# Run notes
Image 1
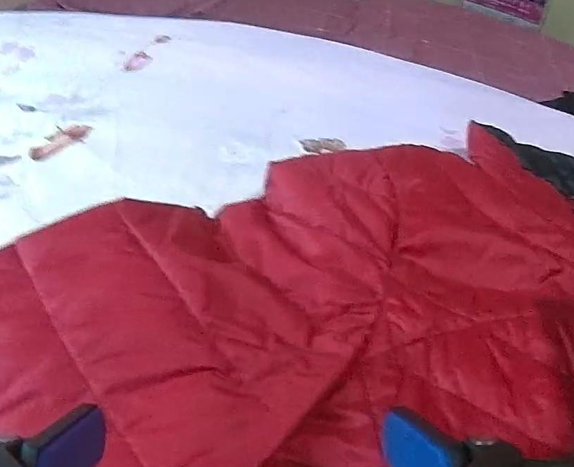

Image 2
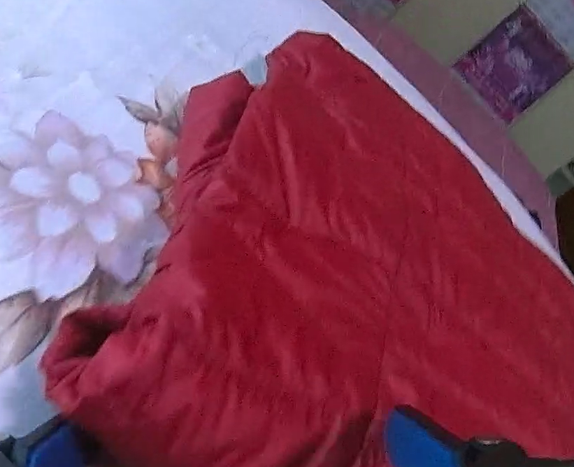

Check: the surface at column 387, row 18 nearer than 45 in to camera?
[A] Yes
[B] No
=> [B] No
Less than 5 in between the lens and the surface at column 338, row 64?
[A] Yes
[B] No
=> [B] No
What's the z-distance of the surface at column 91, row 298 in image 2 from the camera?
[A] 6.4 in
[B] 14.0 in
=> [A] 6.4 in
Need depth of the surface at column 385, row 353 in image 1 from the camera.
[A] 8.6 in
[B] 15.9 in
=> [A] 8.6 in
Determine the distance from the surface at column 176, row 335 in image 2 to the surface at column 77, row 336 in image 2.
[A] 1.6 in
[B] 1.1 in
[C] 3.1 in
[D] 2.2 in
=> [B] 1.1 in
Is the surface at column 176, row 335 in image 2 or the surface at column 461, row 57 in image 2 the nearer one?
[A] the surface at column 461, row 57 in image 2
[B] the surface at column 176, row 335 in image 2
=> [B] the surface at column 176, row 335 in image 2
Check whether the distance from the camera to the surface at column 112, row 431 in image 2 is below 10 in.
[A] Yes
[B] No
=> [A] Yes
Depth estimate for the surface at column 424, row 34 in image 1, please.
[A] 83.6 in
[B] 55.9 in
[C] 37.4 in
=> [B] 55.9 in
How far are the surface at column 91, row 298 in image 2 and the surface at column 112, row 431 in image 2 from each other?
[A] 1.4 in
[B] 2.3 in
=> [B] 2.3 in
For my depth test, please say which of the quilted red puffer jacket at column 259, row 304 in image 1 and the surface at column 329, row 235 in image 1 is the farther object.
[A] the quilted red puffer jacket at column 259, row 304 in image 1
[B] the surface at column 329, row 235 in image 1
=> [B] the surface at column 329, row 235 in image 1
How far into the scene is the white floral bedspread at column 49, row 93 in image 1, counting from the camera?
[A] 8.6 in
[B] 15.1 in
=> [B] 15.1 in
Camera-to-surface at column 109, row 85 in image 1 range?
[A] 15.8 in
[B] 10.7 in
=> [A] 15.8 in
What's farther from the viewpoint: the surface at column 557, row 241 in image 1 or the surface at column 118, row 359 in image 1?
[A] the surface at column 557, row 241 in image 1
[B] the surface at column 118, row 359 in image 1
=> [A] the surface at column 557, row 241 in image 1
